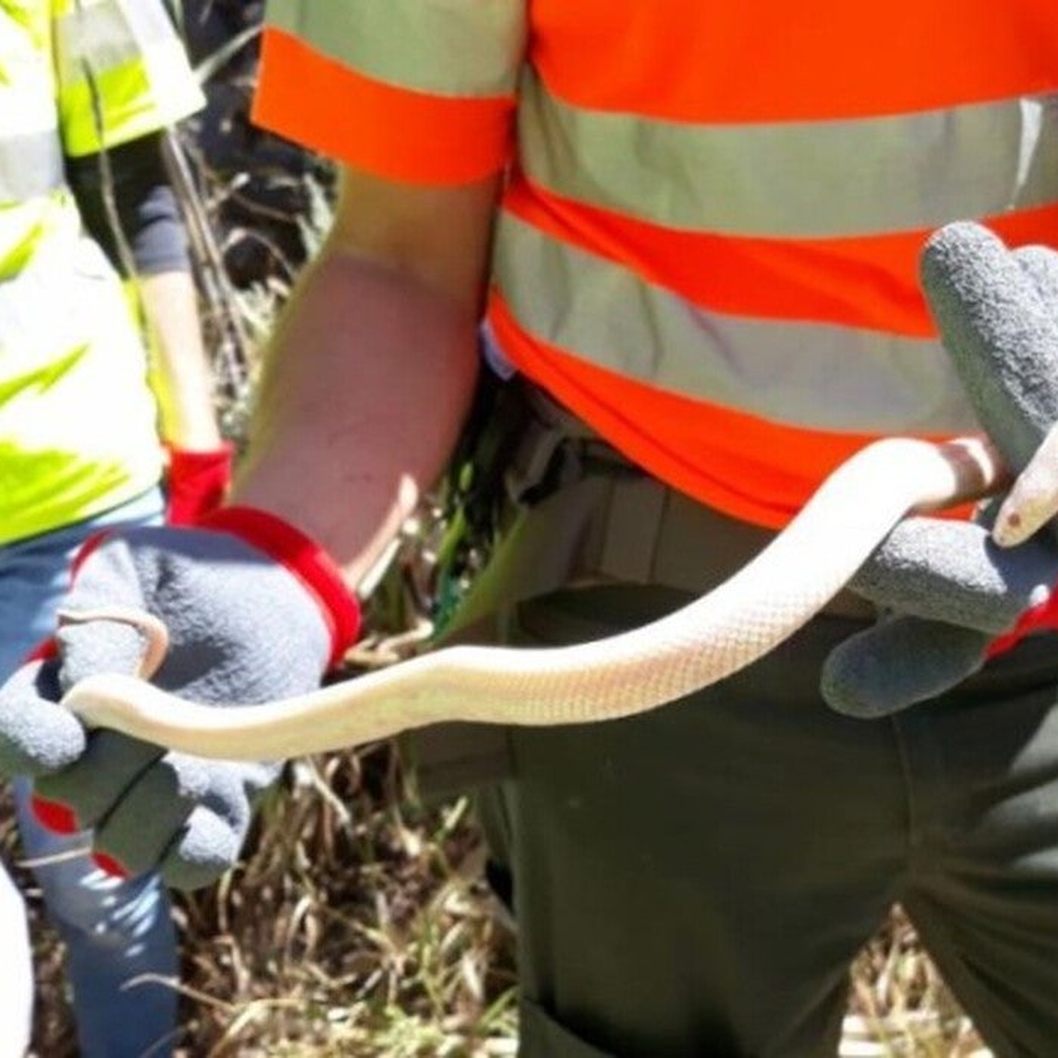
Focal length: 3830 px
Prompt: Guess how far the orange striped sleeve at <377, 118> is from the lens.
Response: About 6.4 ft

